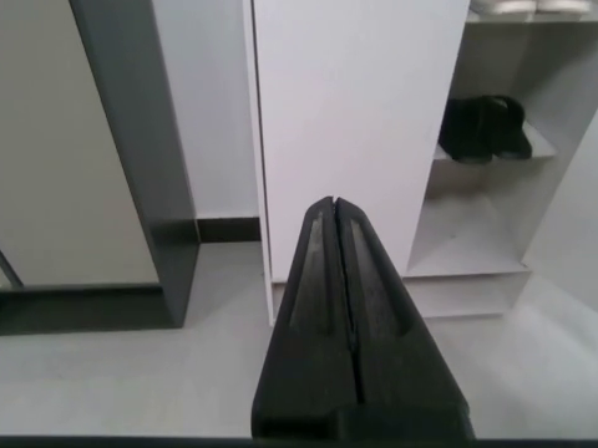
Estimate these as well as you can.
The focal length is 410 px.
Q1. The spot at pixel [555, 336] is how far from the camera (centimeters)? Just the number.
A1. 78.6

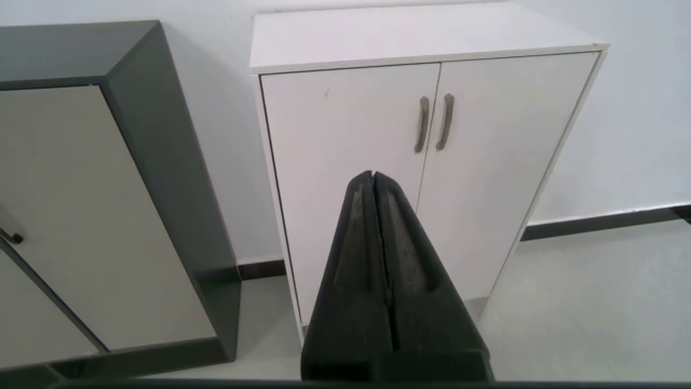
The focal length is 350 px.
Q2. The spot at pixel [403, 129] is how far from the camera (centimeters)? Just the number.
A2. 53.9

